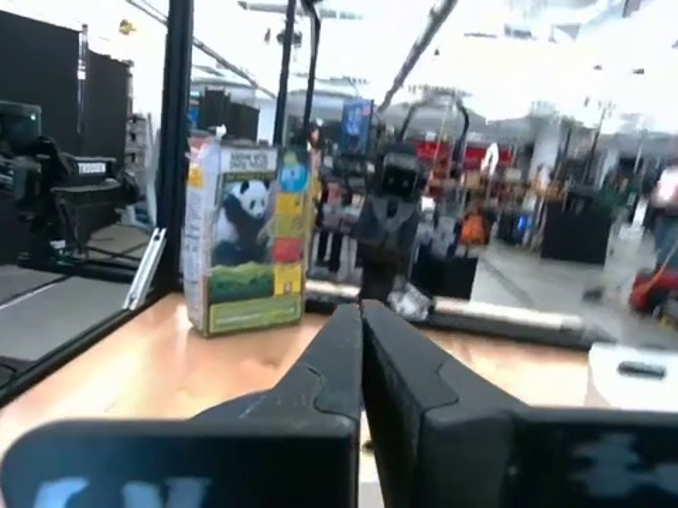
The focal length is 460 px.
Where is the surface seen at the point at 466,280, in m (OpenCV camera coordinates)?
(0.826, 0.170, 3.061)

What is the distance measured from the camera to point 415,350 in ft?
0.264

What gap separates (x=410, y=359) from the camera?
7.7 cm

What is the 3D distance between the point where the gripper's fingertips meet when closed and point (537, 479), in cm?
7.3

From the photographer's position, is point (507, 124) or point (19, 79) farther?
point (507, 124)

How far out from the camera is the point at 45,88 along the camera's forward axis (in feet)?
10.419

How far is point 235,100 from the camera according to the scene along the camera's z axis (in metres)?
4.951

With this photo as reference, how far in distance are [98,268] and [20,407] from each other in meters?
0.422

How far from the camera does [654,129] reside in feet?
16.424

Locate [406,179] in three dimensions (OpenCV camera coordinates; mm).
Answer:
(85, -96, 601)

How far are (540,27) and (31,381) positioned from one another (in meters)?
6.015

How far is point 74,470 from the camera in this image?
33 millimetres

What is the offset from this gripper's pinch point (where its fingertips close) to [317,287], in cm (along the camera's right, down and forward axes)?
(-4.5, 4.5, 76.7)

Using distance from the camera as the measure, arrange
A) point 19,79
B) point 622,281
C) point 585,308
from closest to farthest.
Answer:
point 19,79 < point 585,308 < point 622,281

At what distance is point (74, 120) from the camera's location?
349.2 cm

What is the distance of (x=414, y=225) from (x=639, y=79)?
5.653m

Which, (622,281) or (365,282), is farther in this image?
(622,281)

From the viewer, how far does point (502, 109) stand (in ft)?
17.845

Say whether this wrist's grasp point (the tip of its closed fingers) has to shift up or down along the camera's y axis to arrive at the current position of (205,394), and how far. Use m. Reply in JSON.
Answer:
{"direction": "down", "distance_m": 0.131}

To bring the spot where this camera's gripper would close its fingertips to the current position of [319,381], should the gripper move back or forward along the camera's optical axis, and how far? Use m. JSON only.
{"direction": "back", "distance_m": 0.042}

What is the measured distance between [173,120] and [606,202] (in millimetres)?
5640

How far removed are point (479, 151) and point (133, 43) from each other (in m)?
4.000

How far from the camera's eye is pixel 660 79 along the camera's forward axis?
4.912 metres

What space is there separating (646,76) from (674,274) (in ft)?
7.120

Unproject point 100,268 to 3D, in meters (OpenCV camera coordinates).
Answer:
(-0.429, 0.027, 0.792)

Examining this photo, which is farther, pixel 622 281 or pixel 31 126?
pixel 622 281

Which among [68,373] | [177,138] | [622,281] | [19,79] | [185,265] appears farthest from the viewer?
[622,281]
